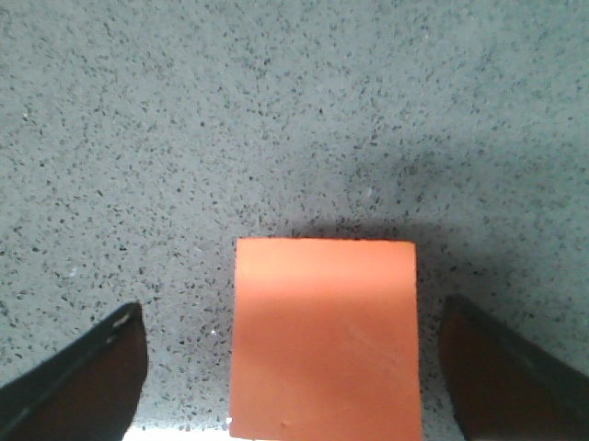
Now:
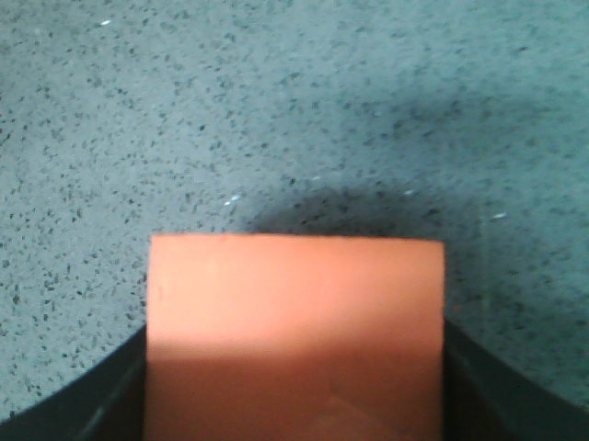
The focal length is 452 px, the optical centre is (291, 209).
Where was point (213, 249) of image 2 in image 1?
moved
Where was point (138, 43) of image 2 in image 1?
out of view
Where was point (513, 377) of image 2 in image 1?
on the gripper
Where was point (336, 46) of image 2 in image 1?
out of view
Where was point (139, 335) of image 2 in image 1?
on the gripper
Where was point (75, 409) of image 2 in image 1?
on the gripper
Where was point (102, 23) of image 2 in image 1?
out of view
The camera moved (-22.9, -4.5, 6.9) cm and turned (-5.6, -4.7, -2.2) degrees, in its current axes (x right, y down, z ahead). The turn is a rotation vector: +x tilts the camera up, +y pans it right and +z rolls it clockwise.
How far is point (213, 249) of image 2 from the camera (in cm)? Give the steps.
Same point in image 1: it moved, so can't triangulate
Estimated depth ~ 9.3 cm
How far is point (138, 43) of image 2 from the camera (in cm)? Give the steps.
Same point in image 1: out of view, so can't triangulate
Estimated depth ~ 19.2 cm
